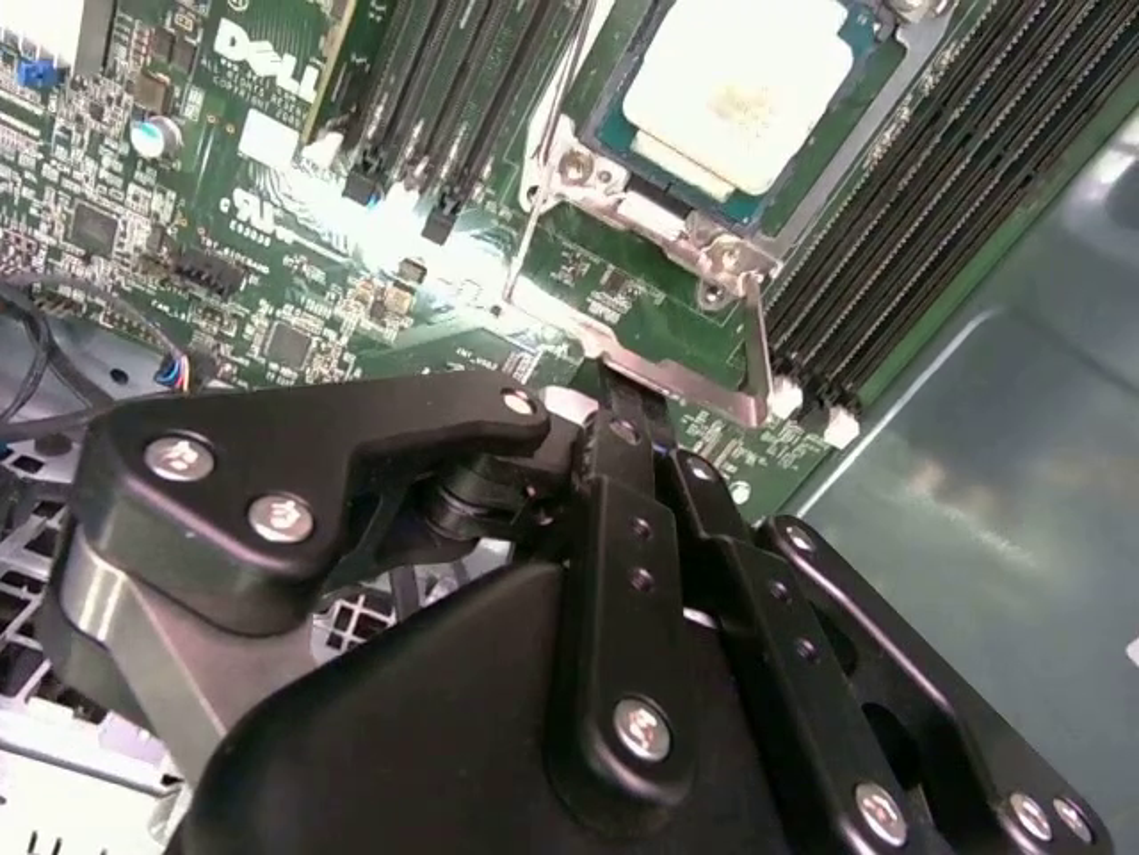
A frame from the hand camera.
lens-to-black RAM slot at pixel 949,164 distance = 18 cm.
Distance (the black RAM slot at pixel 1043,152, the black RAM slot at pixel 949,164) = 2 cm.
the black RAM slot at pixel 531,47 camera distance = 17 cm.
